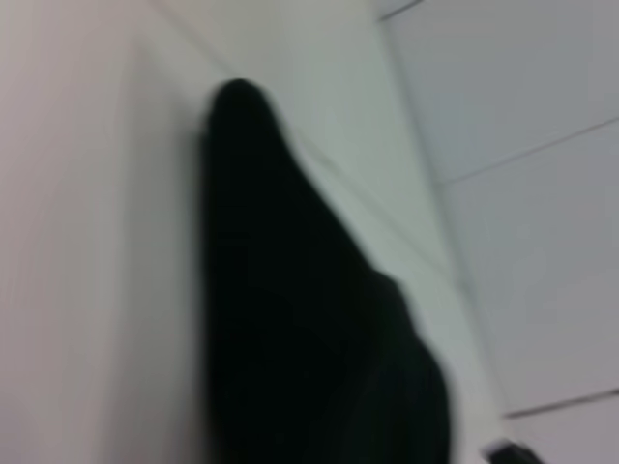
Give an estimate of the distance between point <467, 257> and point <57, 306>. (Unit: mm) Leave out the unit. 818
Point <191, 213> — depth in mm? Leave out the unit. 306
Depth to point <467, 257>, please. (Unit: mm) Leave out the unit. 945
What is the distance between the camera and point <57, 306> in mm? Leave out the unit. 206
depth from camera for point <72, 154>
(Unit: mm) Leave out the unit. 242
